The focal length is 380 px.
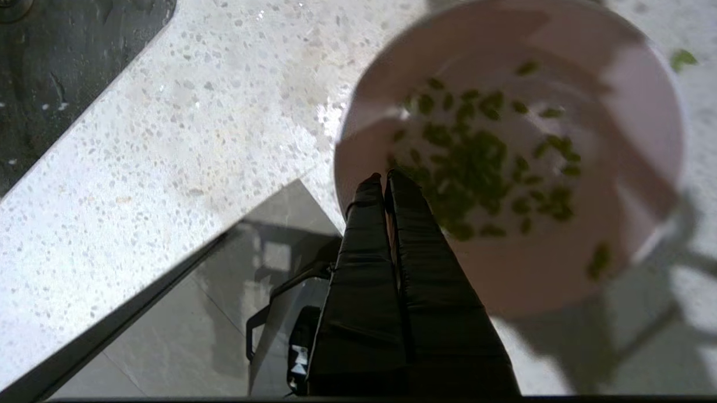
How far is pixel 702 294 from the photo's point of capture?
18.4 centimetres

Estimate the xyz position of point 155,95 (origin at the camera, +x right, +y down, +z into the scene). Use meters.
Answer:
(-0.111, -0.058, 0.201)

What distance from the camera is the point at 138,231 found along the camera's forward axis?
233mm

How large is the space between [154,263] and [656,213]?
26.4cm

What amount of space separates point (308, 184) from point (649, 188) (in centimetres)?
15.0

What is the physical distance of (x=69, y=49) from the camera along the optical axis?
1.447 ft

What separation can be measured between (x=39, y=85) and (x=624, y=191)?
2.007 ft

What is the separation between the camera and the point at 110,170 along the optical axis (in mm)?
222

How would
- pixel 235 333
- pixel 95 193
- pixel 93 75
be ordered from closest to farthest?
1. pixel 95 193
2. pixel 93 75
3. pixel 235 333

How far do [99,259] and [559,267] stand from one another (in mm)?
272

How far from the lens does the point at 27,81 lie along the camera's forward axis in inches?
18.21

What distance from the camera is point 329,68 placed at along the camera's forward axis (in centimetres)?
18.1

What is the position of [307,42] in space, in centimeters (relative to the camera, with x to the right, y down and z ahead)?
(-2.5, -7.6, 17.8)

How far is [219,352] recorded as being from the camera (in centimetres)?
144.1

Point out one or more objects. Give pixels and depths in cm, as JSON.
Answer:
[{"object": "bowl", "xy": [509, 165], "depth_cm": 17.1}]

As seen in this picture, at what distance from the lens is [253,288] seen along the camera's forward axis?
1.328m

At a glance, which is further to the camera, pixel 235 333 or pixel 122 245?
pixel 235 333

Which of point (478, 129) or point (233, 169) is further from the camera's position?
point (233, 169)
